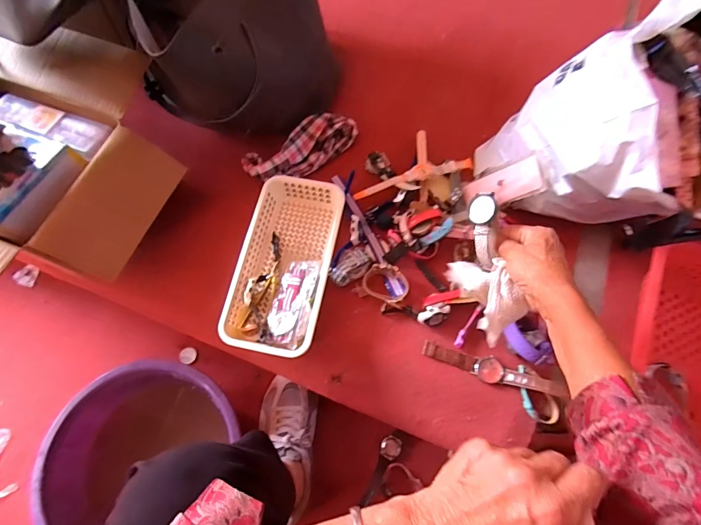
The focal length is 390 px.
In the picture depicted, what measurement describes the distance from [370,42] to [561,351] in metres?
0.733

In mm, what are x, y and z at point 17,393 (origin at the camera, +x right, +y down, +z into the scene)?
(-614, 242, 718)

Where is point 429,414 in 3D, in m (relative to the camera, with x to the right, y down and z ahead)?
(0.112, 0.216, 0.551)

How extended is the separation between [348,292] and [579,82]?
40.8 centimetres

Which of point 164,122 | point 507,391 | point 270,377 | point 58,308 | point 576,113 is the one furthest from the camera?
point 58,308

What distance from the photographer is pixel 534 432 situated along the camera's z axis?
1.748 feet

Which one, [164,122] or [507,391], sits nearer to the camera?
[507,391]

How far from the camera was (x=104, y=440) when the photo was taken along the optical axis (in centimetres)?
63.5

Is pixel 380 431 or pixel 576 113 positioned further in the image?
pixel 380 431

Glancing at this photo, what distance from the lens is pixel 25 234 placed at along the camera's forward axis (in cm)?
52.8

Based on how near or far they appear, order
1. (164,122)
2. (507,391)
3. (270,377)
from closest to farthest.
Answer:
(507,391), (164,122), (270,377)

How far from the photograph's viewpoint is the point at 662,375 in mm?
527

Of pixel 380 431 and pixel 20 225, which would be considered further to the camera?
pixel 380 431

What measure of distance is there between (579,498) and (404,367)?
1.144 feet

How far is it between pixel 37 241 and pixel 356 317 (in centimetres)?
44.0

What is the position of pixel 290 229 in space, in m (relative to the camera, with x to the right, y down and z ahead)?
(-0.099, -0.054, 0.643)

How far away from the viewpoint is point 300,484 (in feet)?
1.892

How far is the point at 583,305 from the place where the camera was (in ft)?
1.140

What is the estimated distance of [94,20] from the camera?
24.66 inches

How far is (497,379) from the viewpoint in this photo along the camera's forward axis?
54.4 cm

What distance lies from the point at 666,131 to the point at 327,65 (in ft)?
1.751

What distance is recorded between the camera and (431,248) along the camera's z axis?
2.029 feet

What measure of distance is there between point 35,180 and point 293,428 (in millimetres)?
513
